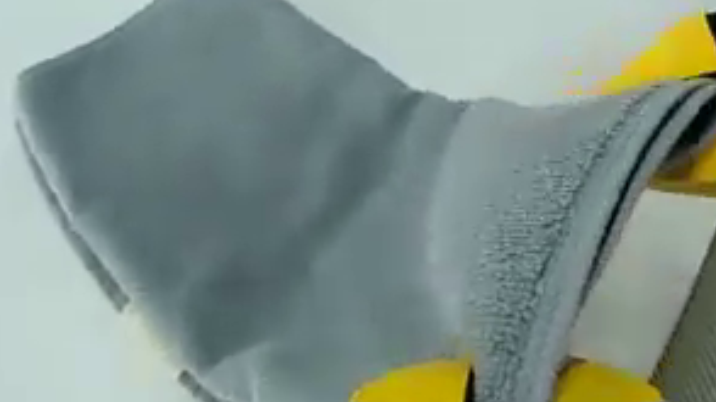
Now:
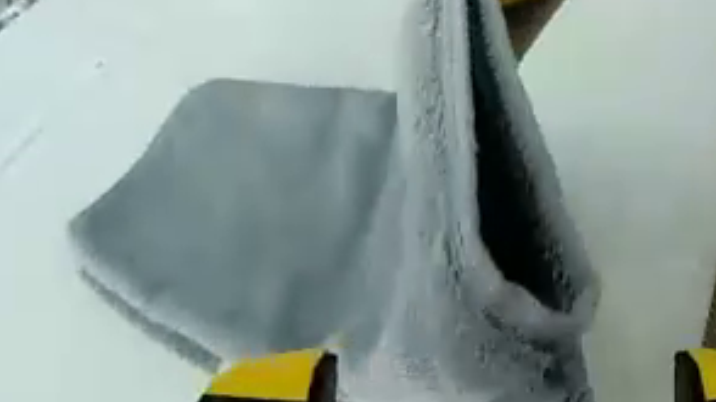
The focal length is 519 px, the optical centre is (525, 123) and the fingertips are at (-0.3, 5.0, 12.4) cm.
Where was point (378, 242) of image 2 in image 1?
[345, 260]
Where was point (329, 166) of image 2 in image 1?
[317, 141]
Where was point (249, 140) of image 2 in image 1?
[241, 64]
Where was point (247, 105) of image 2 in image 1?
[252, 21]
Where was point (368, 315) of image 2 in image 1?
[307, 343]
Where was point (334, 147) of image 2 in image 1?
[329, 119]
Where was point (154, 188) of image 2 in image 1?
[122, 72]
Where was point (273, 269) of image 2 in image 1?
[216, 235]
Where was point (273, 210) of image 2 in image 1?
[239, 164]
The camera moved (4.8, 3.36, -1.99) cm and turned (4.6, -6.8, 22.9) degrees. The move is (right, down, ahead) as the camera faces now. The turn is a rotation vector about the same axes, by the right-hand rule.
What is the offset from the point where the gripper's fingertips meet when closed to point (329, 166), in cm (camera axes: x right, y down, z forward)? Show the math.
Same point in image 1: (317, 141)
Lens distortion: small
With the camera's turn undone = (317, 141) rotated by (-4.6, 6.8, -22.9) degrees = (413, 246)
Shift in x = 413 − 329 = 84 px
Pixels from centre = 413 − 525 = -112 px
Depth = (focal length × move right − pixels from centre × move ahead) ÷ shift = (519 × 4.8 − (-112) × (-1.99)) ÷ 84 = (2491.2 − 222.88) ÷ 84 = 2268.32 ÷ 84 = 27.0 cm
Right of the camera ≈ -10.7 cm
Down from the camera ≈ 2.4 cm
From the fingertips = (right, down, depth) − fingertips = (-10.7, 2.4, 27.0) − (-0.3, 5.0, 12.4) = (-10.4, -2.6, 14.6) cm
Between the fingers? no
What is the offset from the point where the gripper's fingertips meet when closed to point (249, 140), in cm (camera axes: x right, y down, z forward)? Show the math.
Same point in image 1: (241, 64)
Lens distortion: noticeable, but triangulation still works here
With the camera's turn undone = (241, 64) rotated by (-4.6, 6.8, -22.9) degrees = (322, 204)
Shift in x = 322 − 249 = 73 px
Pixels from centre = 322 − 525 = -203 px
Depth = (focal length × move right − pixels from centre × move ahead) ÷ shift = (519 × 4.8 − (-203) × (-1.99)) ÷ 73 = (2491.2 − 403.97) ÷ 73 = 2087.23 ÷ 73 = 28.6 cm
Right of the camera ≈ -16.9 cm
Down from the camera ≈ 1.0 cm
From the fingertips = (right, down, depth) − fingertips = (-16.9, 1.0, 28.6) − (-0.3, 5.0, 12.4) = (-16.6, -4.0, 16.2) cm
Between the fingers? no
